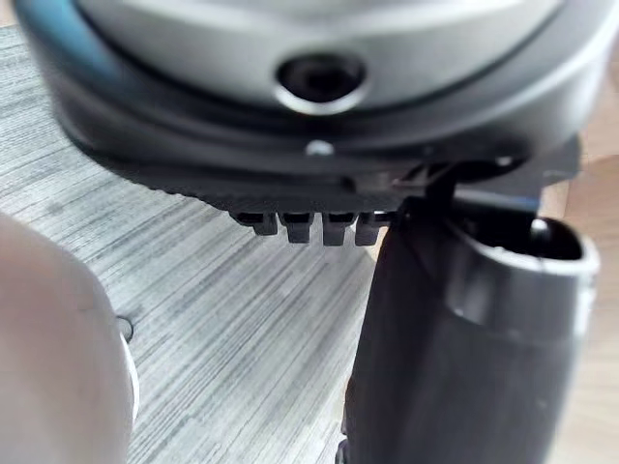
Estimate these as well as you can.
The real-world distance between pixel [408, 91] and pixel [346, 277] is approximately 81.6 centimetres.
Straight-line distance, pixel [205, 368] to pixel [309, 410]: 27.7 centimetres.
Of pixel [346, 277] and pixel [286, 273], the one nearer the lens is pixel [286, 273].
The depth of pixel [576, 283] is 4.5 centimetres.
The range from the camera to pixel [309, 410] is 70.3 centimetres.
